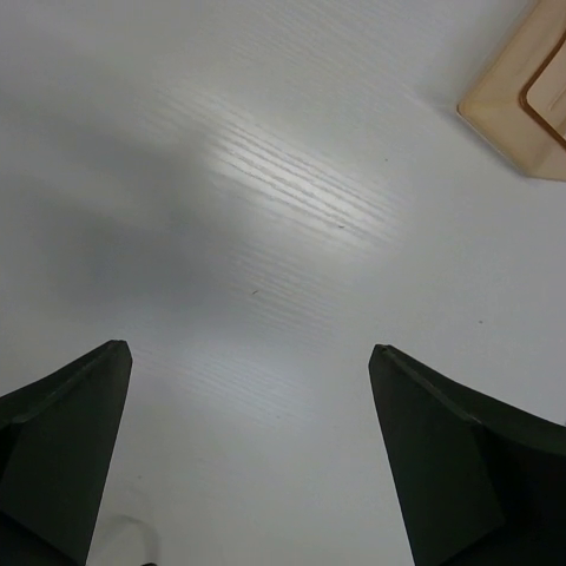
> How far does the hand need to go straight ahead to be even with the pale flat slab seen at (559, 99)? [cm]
19.2 centimetres
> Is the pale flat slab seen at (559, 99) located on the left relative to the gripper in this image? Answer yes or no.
No
